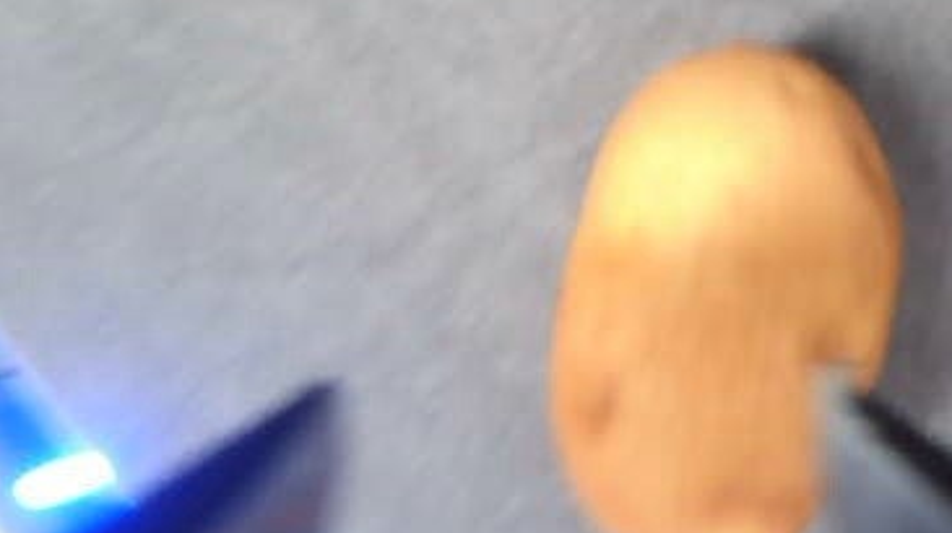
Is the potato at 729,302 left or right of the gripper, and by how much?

Right by 0.022 metres.

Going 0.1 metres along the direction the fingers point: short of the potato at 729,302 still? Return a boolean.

False

